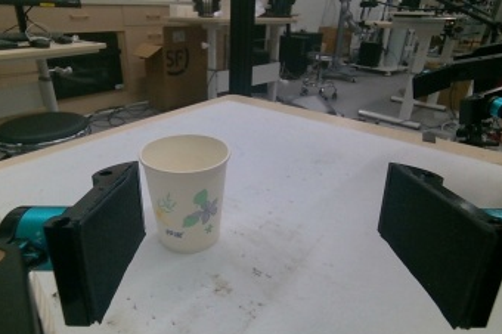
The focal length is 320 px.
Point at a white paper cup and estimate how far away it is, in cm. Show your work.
Pixel: (182, 158)
Edge pixels: (185, 135), (185, 251)
Size in pixels = 251 - 135 = 116 px
Real size ≈ 9.8 cm
Distance from the camera = focal length × real size / size in pixels = 320 × 9.8 / 116 = 27.0 cm
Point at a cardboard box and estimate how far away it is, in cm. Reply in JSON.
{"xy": [174, 58], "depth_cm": 240.9}
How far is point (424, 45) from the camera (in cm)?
221.6
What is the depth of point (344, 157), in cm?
44.4
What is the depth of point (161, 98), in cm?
252.3
